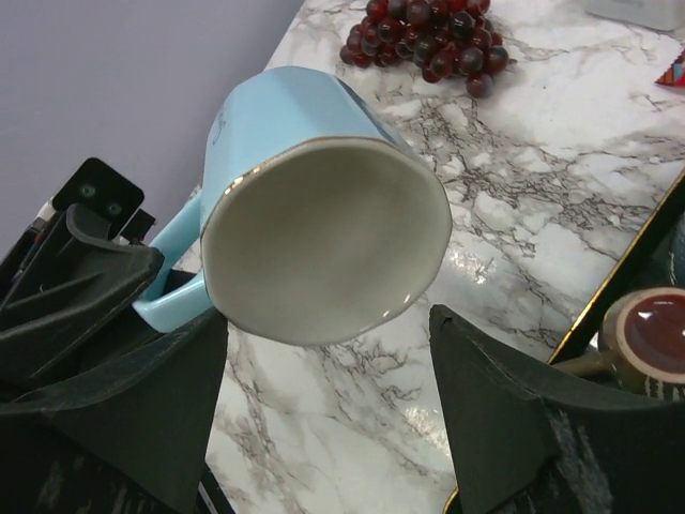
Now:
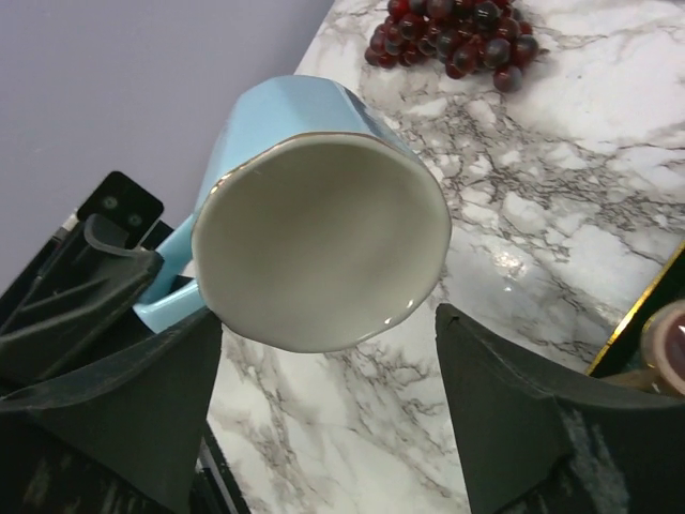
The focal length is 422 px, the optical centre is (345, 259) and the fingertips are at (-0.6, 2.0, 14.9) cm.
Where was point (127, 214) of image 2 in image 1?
[106, 203]
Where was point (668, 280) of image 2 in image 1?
[622, 273]
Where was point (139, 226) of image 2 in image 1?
[119, 215]
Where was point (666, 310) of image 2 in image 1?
[625, 299]
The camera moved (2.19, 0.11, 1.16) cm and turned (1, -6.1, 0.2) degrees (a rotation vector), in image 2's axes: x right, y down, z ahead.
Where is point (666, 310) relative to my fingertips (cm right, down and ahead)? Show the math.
Same point in image 1: (625, 299)
Lens distortion: small
Corrected for the turn = (625, 299) rotated by (-1, 6.1, -0.2) degrees = (696, 309)
Disparity in x = 696 − 666 = 30 px
Pixels from centre = 696 − 345 = 351 px
Depth = (focal length × move right − pixels from centre × move ahead) ÷ disparity = (422 × 2.19 − 351 × 1.16) ÷ 30 = (924.18 − 407.16) ÷ 30 = 517.02 ÷ 30 = 17.2 cm
Right of the camera ≈ 13.3 cm
Down from the camera ≈ 2.1 cm
Offset = (right, down, depth) − fingertips = (13.3, 2.1, 17.2) − (-0.6, 2.0, 14.9) = (13.9, 0.1, 2.3) cm
Between the fingers? no
